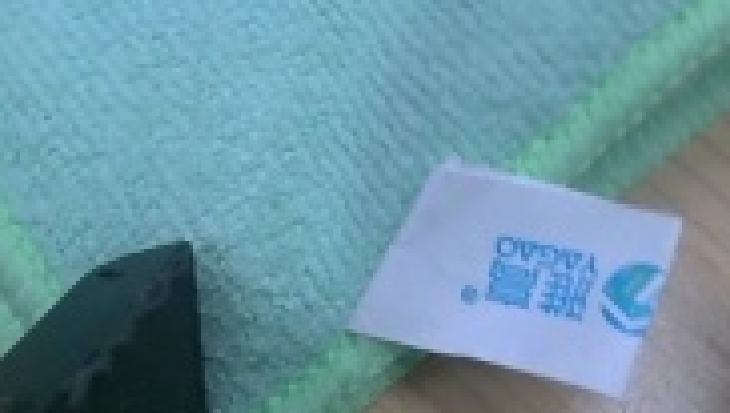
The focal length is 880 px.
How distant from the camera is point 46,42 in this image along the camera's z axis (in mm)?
130

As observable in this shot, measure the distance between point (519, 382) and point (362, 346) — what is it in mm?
20

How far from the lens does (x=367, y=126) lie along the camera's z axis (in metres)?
0.114

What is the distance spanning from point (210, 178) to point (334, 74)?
2.4cm

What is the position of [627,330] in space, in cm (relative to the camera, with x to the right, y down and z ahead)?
(3.0, 1.4, 9.8)

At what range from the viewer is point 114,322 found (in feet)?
0.251

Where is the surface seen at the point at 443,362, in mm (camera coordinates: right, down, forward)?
(10, 20, 111)

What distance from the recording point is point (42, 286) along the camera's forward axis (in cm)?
10.4

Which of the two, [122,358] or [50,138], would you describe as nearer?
[122,358]

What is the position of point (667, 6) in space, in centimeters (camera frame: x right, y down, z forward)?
(3.8, -2.5, 10.8)

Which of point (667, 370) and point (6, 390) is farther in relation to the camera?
point (667, 370)

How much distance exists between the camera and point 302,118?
0.117 meters

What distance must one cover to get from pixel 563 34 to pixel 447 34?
15 mm

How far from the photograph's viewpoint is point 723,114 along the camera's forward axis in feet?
0.405

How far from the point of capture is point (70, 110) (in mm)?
123

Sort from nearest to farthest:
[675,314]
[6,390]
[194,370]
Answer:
[6,390]
[194,370]
[675,314]

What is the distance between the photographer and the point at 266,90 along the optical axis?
0.119m

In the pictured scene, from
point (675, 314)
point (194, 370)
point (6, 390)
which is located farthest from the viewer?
point (675, 314)

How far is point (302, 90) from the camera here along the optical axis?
0.388 ft

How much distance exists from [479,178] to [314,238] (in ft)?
0.072

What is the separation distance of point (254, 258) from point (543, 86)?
4.2cm

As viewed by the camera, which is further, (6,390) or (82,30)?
(82,30)

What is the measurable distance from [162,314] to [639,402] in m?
0.060
